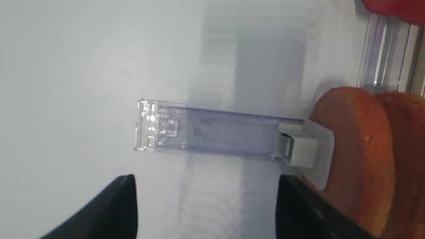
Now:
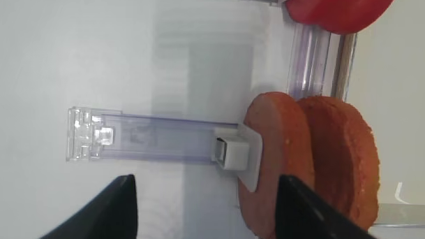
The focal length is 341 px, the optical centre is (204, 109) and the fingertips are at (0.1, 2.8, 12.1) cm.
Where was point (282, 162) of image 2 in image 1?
[359, 160]
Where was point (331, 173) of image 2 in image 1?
[412, 175]
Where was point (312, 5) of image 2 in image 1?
out of view
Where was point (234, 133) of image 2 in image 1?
[299, 129]
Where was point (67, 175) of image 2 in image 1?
[134, 164]
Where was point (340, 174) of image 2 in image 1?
[423, 176]
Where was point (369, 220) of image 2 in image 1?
out of view
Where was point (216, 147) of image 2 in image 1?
[281, 142]
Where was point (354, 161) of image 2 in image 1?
out of view
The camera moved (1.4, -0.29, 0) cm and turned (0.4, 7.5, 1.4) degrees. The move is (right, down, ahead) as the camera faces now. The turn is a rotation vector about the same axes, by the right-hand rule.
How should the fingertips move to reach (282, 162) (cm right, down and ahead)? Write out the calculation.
In image 1: (359, 160)
Lens distortion: small
With the camera's turn undone = (359, 160) rotated by (-0.4, -7.5, -1.4) degrees = (309, 157)
Disparity in x = 309 - 282 = 27 px
Pixels from centre = 309 - 204 = 105 px
Depth = (focal length × move right - pixels from centre × move ahead) / disparity = (341 × 1.4 - 105 × 0) / 27 = (477.4 - 0) / 27 = 477.4 / 27 = 17.7 cm
Right of the camera = (x - centre x) × depth / focal length = (282 - 204) × 17.7 / 341 = 4.0 cm
Down from the camera = (y - centre y) × depth / focal length = (162 - 109) × 17.7 / 341 = 2.8 cm
From the fingertips = (right, down, depth) - fingertips = (4.0, 2.8, 17.7) - (0.1, 2.8, 12.1) = (3.9, 0.0, 5.6) cm
Would the fingertips close on that exact spot? no
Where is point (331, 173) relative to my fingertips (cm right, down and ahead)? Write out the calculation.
In image 1: (412, 175)
Lens distortion: small, but there's too little parallax to triangulate reliably
Estimated depth ≈ 20.0 cm
Right of the camera = (x - centre x) × depth / focal length = (331 - 204) × 20.0 / 341 = 7.4 cm
Down from the camera = (y - centre y) × depth / focal length = (173 - 109) × 20.0 / 341 = 3.8 cm
From the fingertips = (right, down, depth) - fingertips = (7.4, 3.8, 20.0) - (0.1, 2.8, 12.1) = (7.3, 1.0, 7.9) cm
Would the fingertips close on that exact spot? no
